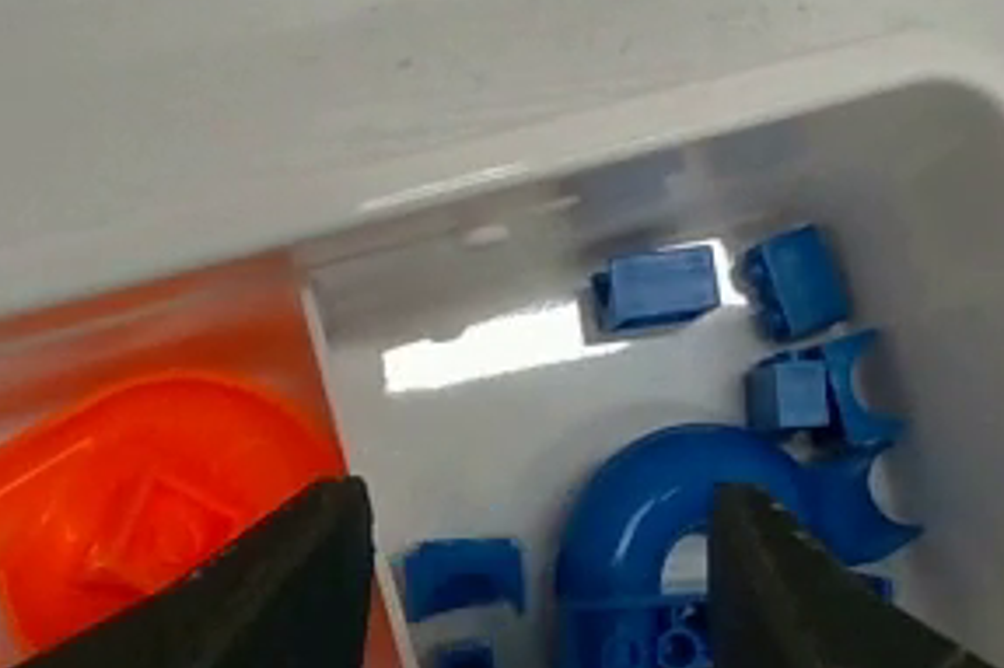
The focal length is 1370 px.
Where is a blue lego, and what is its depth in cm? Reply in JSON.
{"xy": [792, 271], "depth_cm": 21.0}
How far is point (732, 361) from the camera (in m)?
0.22
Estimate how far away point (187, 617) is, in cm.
10.2
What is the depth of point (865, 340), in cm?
20.4
